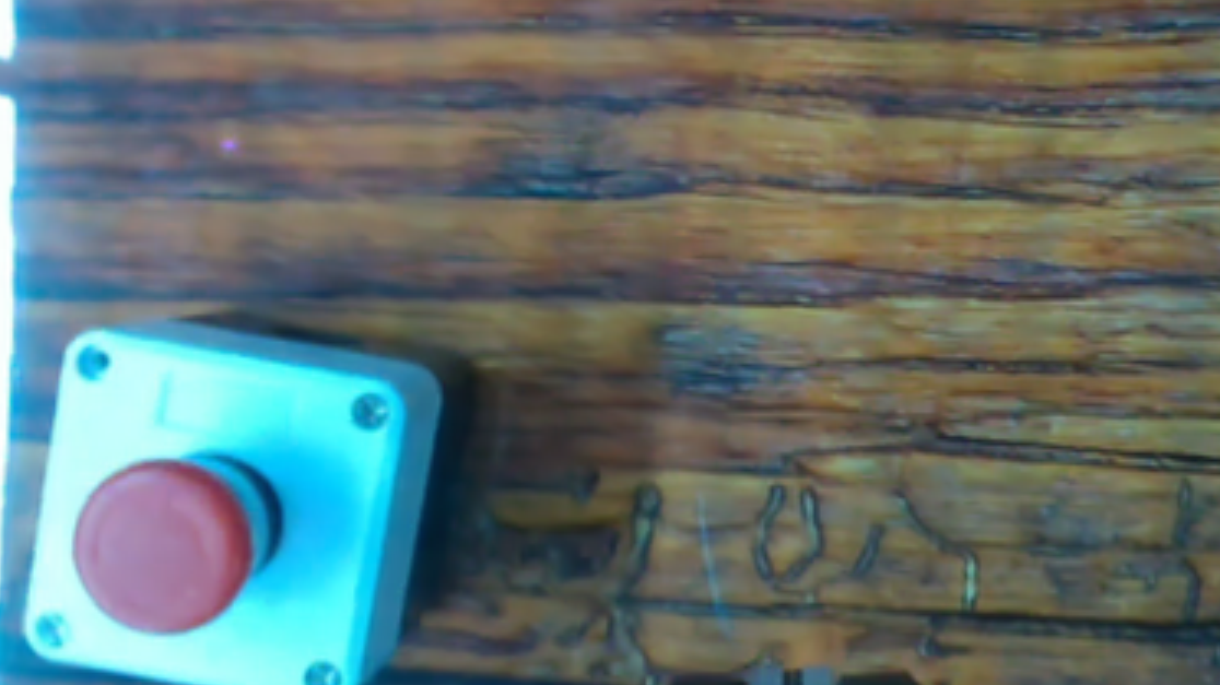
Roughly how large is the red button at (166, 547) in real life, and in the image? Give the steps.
Actual span: about 3.2 cm
Edges: (77, 547), (254, 547)
Apparent span = 254 - 77 = 177 px
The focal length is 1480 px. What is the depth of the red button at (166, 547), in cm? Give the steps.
Depth = focal length * actual span / apparent span = 1480 * 3.2 / 177 = 26.8 cm
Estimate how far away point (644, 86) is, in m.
0.37
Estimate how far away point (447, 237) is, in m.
0.38
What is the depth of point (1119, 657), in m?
0.38
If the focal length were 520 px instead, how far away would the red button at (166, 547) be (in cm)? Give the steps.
Depth = focal length * actual span / apparent span = 520 * 3.2 / 177 = 9.4 cm
